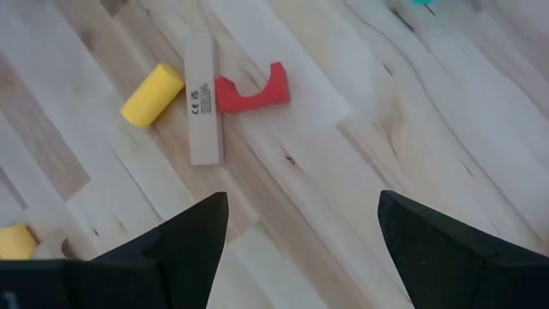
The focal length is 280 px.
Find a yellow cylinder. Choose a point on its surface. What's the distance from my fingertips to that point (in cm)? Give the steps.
Where the fingertips would meet: pixel (304, 203), depth ≈ 10.9 cm
Yellow cylinder: pixel (153, 95), depth ≈ 26.3 cm
Forward = object depth − fingertip depth = 26.3 − 10.9 = 15.4 cm
Right of the fingertips ≈ -12.7 cm
Down from the fingertips ≈ -7.5 cm
Straight-line distance = √(forward² + right² + down²) = √(15.4² + (-12.7)² + (-7.5)²) = 21.3 cm
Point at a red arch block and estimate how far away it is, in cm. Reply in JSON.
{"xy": [252, 104], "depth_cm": 24.5}
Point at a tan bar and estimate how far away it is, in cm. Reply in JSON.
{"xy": [203, 96], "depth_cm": 26.4}
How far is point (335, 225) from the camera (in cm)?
26.1
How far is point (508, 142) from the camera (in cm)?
23.1
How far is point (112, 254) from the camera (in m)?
0.062
